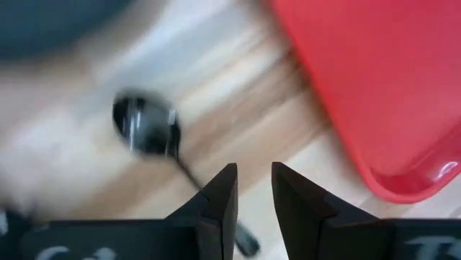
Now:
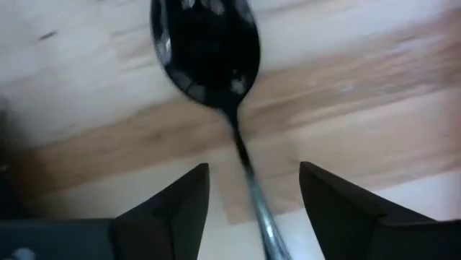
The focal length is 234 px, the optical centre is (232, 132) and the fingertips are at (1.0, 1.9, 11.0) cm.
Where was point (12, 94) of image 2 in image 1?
[38, 193]
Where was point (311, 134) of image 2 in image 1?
[223, 154]
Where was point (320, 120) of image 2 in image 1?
[225, 144]
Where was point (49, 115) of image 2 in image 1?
[65, 196]
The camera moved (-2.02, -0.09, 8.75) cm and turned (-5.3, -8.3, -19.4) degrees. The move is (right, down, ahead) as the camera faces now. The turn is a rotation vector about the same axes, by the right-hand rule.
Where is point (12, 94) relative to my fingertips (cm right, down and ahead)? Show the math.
In image 1: (38, 193)
Lens distortion: small
Without the rotation = (38, 193) rotated by (5.3, 8.3, 19.4) degrees = (85, 111)
Disparity in x = 85 - 12 = 73 px
Pixels from centre = 85 - 232 = -147 px
Depth = (focal length · move right - pixels from centre · move ahead) / disparity = (234 · (-2.02) - (-147) · 8.75) / 73 = (-472.68 - (-1286.25)) / 73 = 813.57 / 73 = 11.1 cm
Right of the camera ≈ -10.6 cm
Down from the camera ≈ -1.8 cm
Offset = (right, down, depth) - fingertips = (-10.6, -1.8, 11.1) - (1.0, 1.9, 11.0) = (-11.6, -3.7, 0.1) cm
Between the fingers? no
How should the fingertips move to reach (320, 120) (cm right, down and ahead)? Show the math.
In image 1: (225, 144)
Lens distortion: small
Without the rotation = (225, 144) rotated by (5.3, 8.3, 19.4) degrees = (258, 125)
Disparity in x = 258 - 320 = -62 px
Pixels from centre = 258 - 232 = 26 px
Depth = (focal length · move right - pixels from centre · move ahead) / disparity = (234 · (-2.02) - 26 · 8.75) / (-62) = (-472.68 - 227.5) / (-62) = -700.18 / (-62) = 11.3 cm
Right of the camera = (x - centre x) · depth / focal length = (320 - 232) · 11.3 / 234 = 4.2 cm
Down from the camera = (y - centre y) · depth / focal length = (120 - 132) · 11.3 / 234 = -0.6 cm
Offset = (right, down, depth) - fingertips = (4.2, -0.6, 11.3) - (1.0, 1.9, 11.0) = (3.2, -2.5, 0.3) cm
Between the fingers? no
